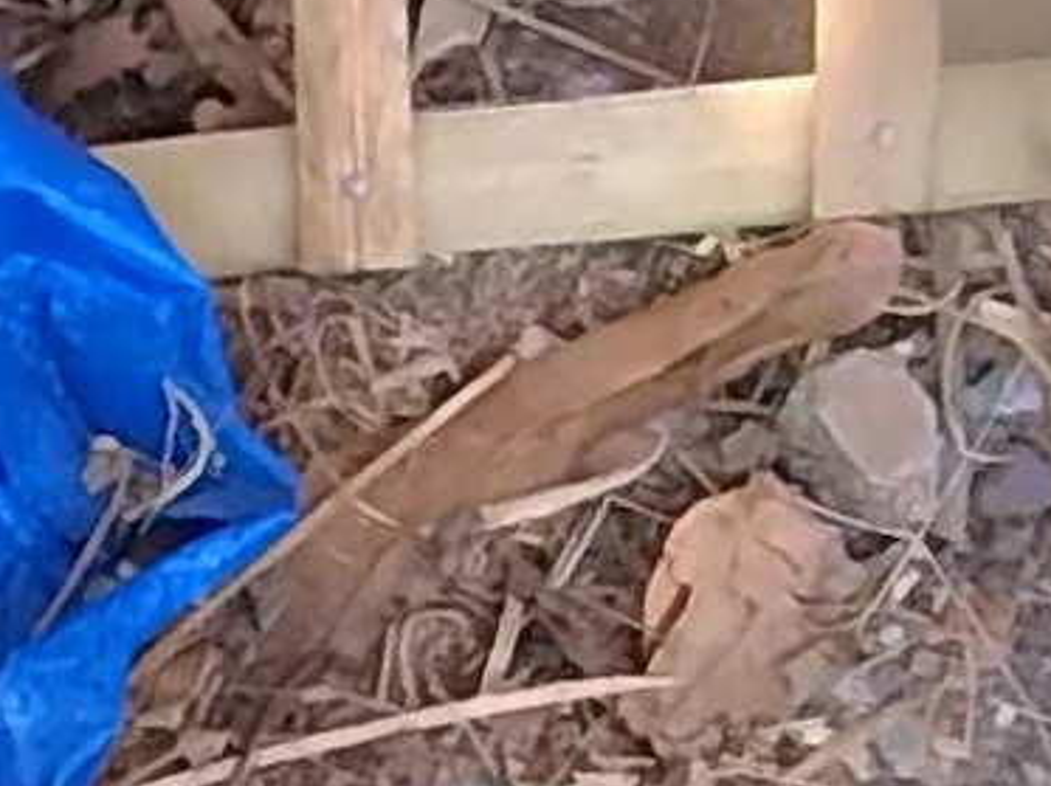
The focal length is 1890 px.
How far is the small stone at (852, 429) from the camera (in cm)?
38.1
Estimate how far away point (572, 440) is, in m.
0.387
